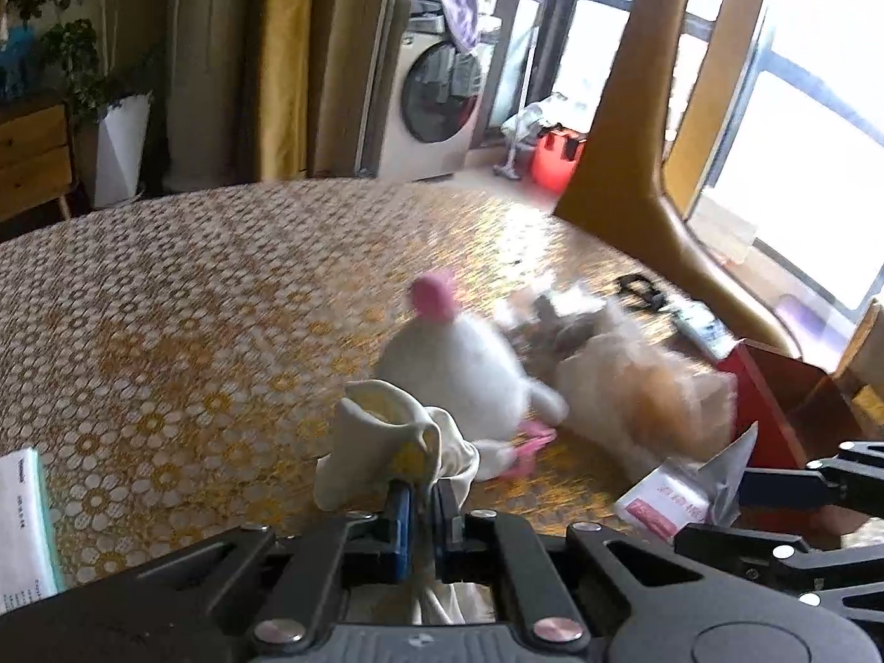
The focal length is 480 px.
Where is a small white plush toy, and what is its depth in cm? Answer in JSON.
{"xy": [447, 357], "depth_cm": 24.3}
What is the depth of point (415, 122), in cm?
168.5
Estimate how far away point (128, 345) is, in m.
0.312
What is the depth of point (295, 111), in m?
1.353
